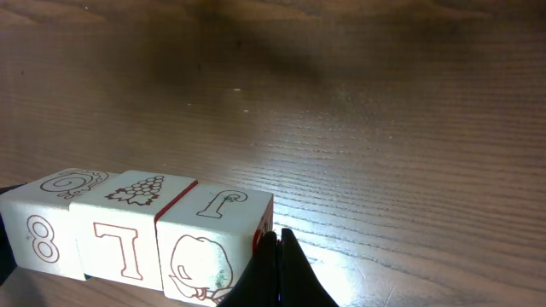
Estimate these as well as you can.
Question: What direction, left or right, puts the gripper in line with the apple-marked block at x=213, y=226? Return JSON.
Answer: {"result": "left"}

